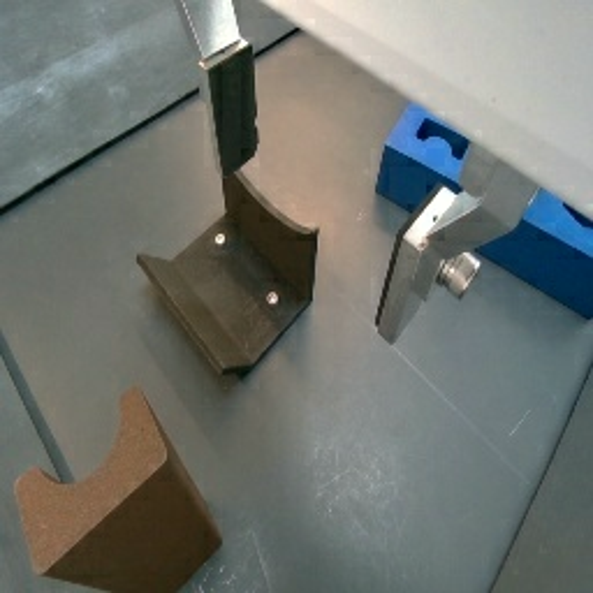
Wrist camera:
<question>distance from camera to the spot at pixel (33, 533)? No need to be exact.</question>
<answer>120 millimeters</answer>
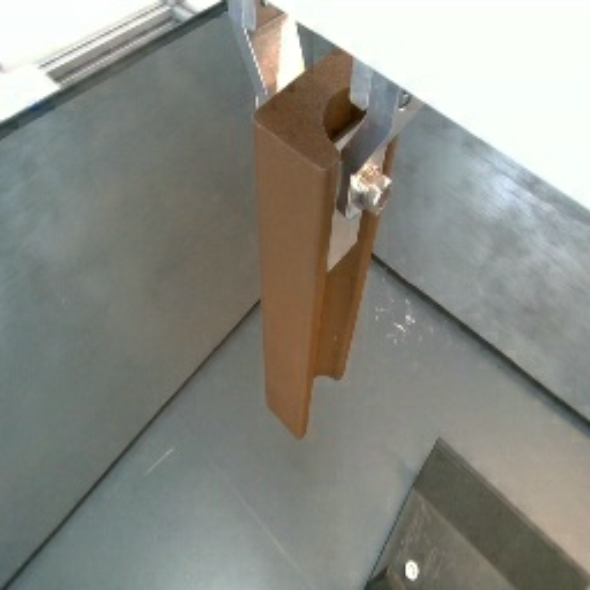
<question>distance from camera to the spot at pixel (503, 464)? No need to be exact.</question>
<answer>328 millimeters</answer>
